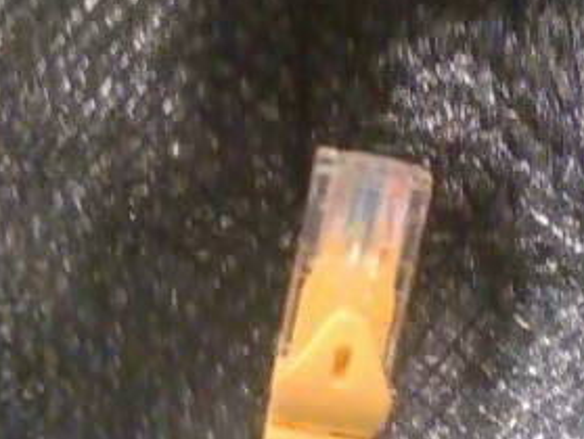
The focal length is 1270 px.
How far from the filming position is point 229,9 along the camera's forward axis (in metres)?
0.377

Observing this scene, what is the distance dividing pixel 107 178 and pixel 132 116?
0.020 m

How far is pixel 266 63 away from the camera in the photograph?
0.377m

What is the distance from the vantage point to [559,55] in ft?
1.216

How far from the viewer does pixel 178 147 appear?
0.379m

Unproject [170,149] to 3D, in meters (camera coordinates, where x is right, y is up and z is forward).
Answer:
(-0.036, 0.021, 0.379)

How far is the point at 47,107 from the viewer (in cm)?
38.2

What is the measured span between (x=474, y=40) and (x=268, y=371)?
11.5 cm

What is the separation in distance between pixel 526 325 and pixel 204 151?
0.108 m

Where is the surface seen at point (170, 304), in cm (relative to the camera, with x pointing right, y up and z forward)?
(-3.6, -2.5, 37.9)

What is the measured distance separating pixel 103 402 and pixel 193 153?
3.09 inches

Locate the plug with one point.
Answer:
[358, 222]

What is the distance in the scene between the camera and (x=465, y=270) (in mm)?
374

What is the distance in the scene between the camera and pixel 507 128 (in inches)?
14.67

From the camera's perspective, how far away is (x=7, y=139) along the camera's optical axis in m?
0.383
